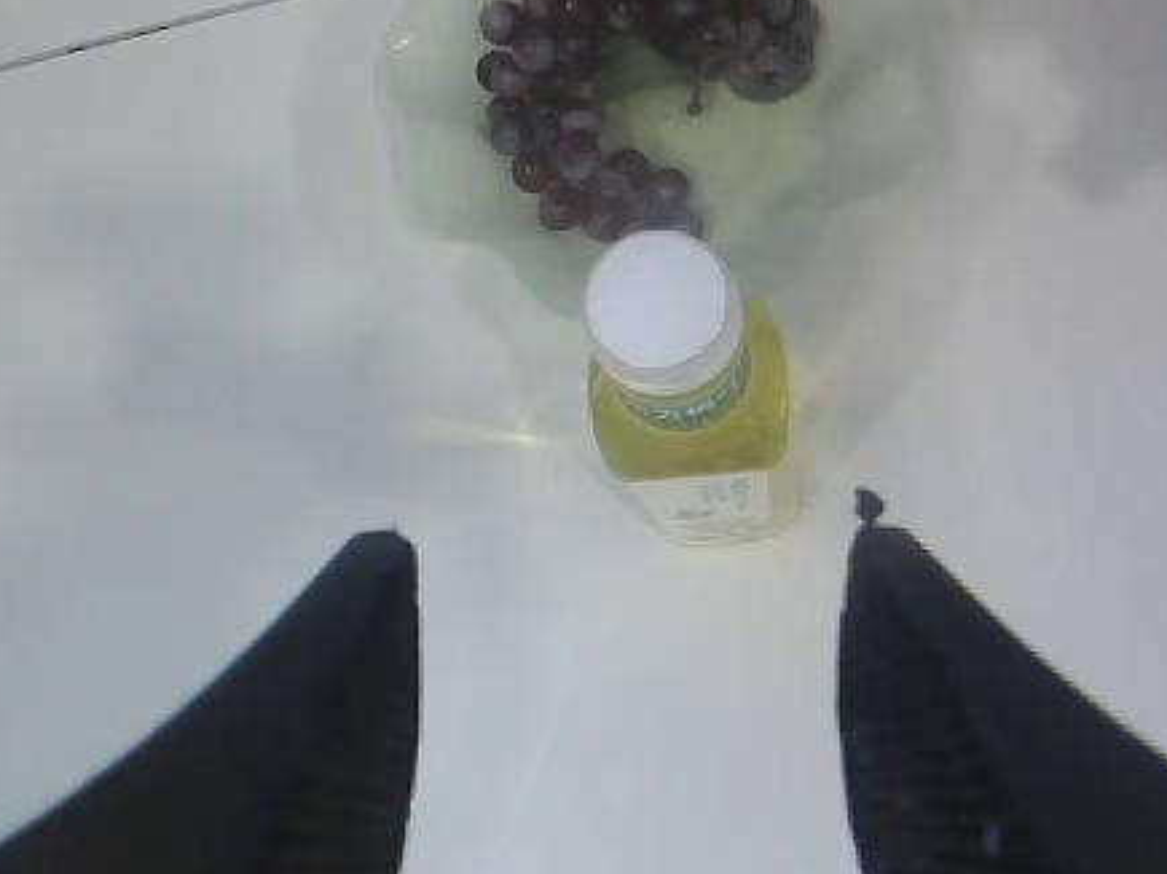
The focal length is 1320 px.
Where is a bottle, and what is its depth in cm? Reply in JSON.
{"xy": [688, 373], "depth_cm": 33.7}
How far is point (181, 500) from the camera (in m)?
0.563
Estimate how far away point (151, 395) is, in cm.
58.3
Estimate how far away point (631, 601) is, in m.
0.516
